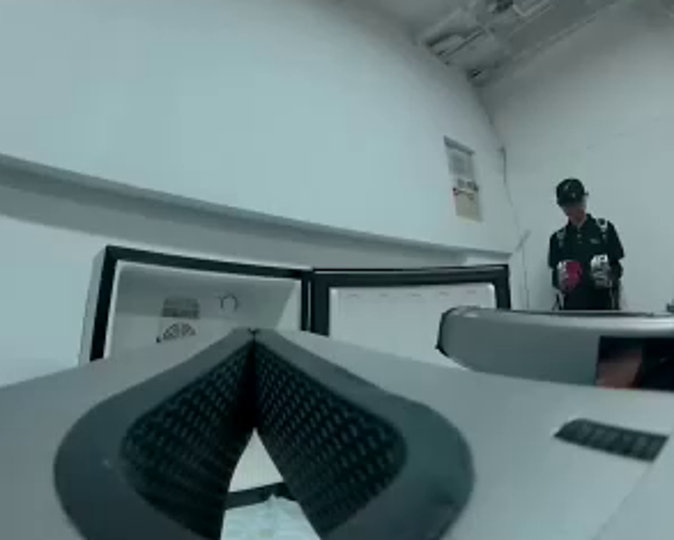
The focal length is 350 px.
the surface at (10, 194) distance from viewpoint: 0.7 m
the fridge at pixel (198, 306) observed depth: 0.8 m
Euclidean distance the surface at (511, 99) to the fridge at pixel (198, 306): 2.9 m
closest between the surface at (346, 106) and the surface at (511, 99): the surface at (346, 106)
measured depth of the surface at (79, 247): 0.9 m
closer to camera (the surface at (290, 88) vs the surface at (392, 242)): the surface at (290, 88)
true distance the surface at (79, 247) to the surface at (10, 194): 0.3 m
